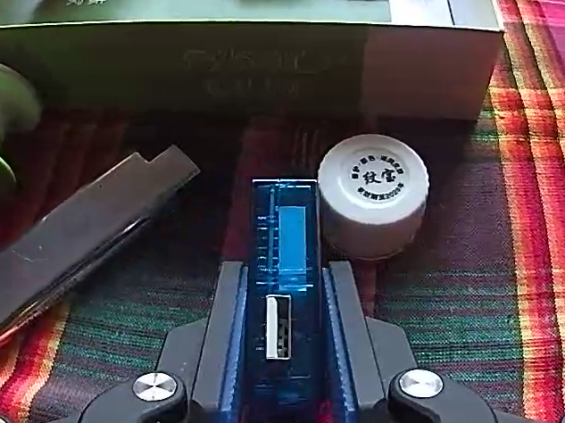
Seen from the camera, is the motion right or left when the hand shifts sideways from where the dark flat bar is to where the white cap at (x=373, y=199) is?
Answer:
right
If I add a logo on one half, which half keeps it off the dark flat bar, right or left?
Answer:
right
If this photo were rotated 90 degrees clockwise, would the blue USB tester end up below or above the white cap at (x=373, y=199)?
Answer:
above
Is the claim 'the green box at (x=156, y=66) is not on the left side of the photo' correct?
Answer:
no
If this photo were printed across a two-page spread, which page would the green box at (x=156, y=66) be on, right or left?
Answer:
left
